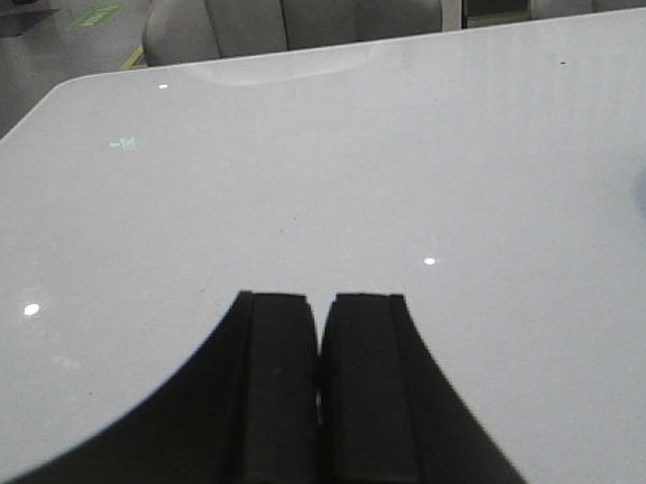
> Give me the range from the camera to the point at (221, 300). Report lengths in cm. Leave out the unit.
40.7
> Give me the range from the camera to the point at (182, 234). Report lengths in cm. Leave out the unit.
48.2
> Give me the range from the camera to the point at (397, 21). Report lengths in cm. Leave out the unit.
105.7
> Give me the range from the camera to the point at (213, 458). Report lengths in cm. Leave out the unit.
7.3
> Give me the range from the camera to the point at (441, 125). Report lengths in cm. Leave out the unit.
59.7
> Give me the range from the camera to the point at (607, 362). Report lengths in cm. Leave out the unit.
33.0
